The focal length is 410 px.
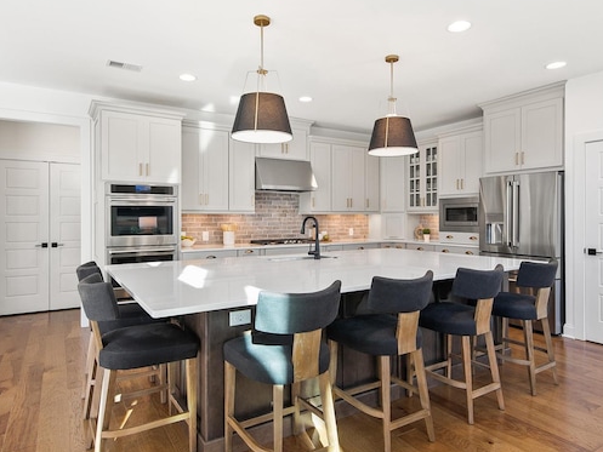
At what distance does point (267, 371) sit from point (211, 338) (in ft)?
1.47

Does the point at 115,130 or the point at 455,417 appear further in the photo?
the point at 115,130

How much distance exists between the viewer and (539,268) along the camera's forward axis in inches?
115

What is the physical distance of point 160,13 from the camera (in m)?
2.79

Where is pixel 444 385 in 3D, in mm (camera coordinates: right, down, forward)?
(1062, 1184, 3075)

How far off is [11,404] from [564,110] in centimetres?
538

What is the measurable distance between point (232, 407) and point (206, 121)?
3971 millimetres

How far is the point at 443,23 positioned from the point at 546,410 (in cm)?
270

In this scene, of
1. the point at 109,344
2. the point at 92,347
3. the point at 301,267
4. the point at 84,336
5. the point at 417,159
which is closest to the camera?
the point at 109,344

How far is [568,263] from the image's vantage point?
416cm

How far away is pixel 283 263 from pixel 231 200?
7.77ft

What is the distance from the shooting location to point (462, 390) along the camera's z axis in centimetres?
298

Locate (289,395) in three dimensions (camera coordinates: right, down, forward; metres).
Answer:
(-0.07, 0.96, 2.37)

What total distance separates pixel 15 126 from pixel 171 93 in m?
2.32

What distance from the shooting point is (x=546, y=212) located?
14.0 feet

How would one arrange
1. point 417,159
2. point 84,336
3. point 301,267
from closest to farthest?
point 301,267 → point 84,336 → point 417,159

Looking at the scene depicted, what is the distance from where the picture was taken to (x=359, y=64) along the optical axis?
3.73 meters

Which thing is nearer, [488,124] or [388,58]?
[388,58]

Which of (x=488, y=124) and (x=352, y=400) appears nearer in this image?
(x=352, y=400)

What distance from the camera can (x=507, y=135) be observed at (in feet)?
15.4

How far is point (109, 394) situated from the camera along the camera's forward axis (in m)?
2.06

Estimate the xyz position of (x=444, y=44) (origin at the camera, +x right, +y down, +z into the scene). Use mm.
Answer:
(1159, -1474, 3277)

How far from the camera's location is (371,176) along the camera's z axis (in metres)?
6.69
